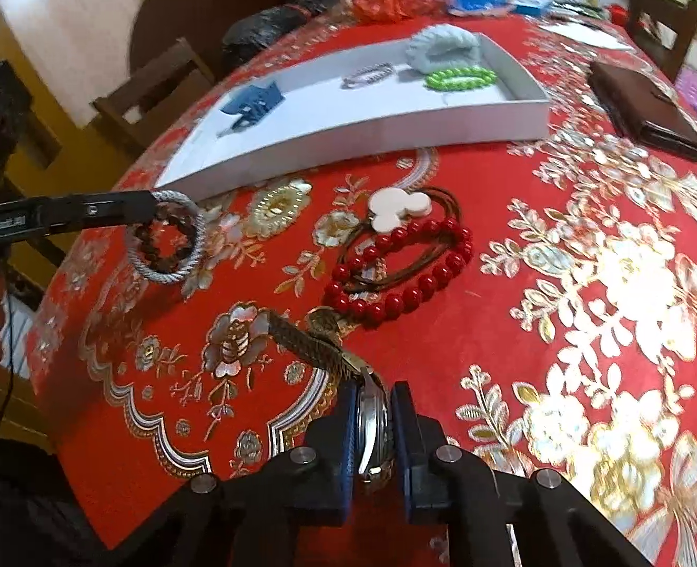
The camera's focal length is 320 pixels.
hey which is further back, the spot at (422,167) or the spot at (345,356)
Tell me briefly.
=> The spot at (422,167) is more distant.
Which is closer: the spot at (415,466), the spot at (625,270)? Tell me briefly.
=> Pretty sure it's the spot at (415,466).
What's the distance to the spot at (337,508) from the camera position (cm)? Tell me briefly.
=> Close to 6 cm.
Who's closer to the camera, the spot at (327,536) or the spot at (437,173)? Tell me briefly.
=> The spot at (327,536), it seems.
